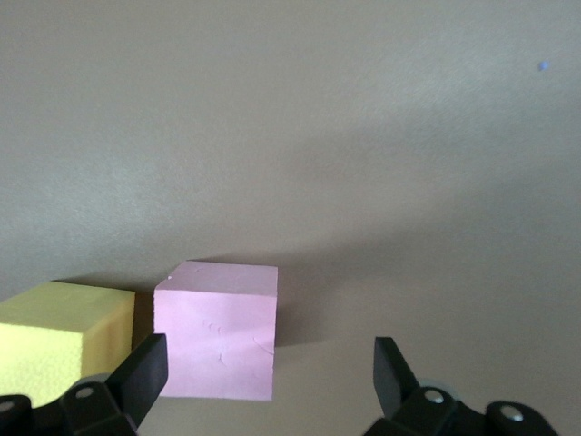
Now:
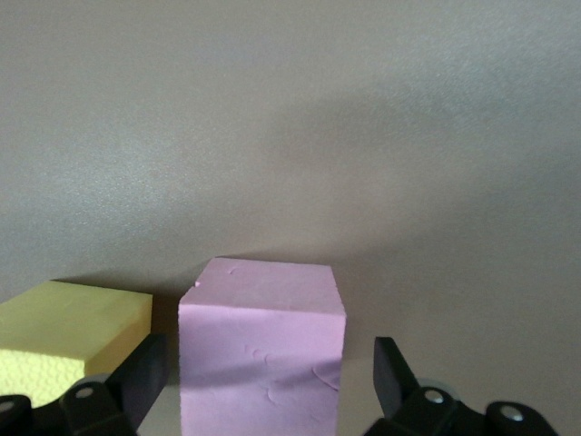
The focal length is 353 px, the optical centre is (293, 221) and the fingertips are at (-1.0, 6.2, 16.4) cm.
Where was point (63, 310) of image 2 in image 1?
[63, 301]
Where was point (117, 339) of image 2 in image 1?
[107, 320]
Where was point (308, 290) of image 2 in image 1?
[254, 281]
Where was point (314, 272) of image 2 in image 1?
[263, 270]
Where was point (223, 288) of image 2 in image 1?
[189, 280]
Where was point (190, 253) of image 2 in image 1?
[165, 258]
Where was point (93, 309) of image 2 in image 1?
[87, 300]
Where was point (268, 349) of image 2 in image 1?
[220, 323]
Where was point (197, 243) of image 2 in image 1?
[172, 250]
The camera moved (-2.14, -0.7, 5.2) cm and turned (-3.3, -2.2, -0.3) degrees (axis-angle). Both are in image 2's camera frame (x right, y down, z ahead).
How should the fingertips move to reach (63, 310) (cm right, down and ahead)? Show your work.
In image 1: (63, 301)
Lens distortion: small
With the camera's turn undone = (63, 301) rotated by (3.3, 2.2, 0.3) degrees = (84, 277)
Parallax in y = 277 − 310 = -33 px
Pixels from centre = 277 − 221 = 56 px
Depth = (focal length × move down − pixels from centre × move ahead) ÷ parallax = (353 × (-0.7) − 56 × 5.2) ÷ (-33) = (-247.1 − 291.2) ÷ (-33) = -538.3 ÷ (-33) = 16.3 cm
Right of the camera ≈ -10.8 cm
Down from the camera ≈ 4.1 cm
Offset = (right, down, depth) − fingertips = (-10.8, 4.1, 16.3) − (-1.0, 6.2, 16.4) = (-9.8, -2.1, -0.1) cm
Between the fingers? no
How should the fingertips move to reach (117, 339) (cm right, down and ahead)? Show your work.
In image 1: (107, 320)
Lens distortion: small
With the camera's turn undone = (107, 320) rotated by (3.3, 2.2, 0.3) degrees = (126, 296)
Parallax in y = 296 − 339 = -43 px
Pixels from centre = 296 − 221 = 75 px
Depth = (focal length × move down − pixels from centre × move ahead) ÷ parallax = (353 × (-0.7) − 75 × 5.2) ÷ (-43) = (-247.1 − 390) ÷ (-43) = -637.1 ÷ (-43) = 14.8 cm
Right of the camera = (x − centre x) × depth ÷ focal length = (117 − 293) × 14.8 ÷ 353 = -7.4 cm
Down from the camera = (y − centre y) × depth ÷ focal length = (339 − 221) × 14.8 ÷ 353 = 4.9 cm
Offset = (right, down, depth) − fingertips = (-7.4, 4.9, 14.8) − (-1.0, 6.2, 16.4) = (-6.4, -1.3, -1.6) cm
Between the fingers? no
